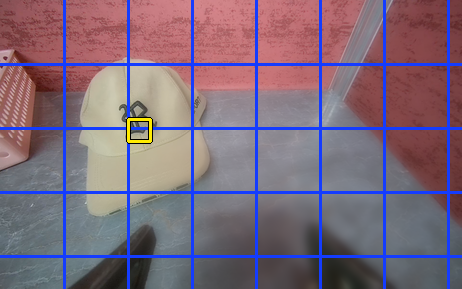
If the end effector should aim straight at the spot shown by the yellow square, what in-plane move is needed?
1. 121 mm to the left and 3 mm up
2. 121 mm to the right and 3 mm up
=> 1
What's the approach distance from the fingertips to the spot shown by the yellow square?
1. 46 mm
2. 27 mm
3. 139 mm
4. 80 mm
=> 3
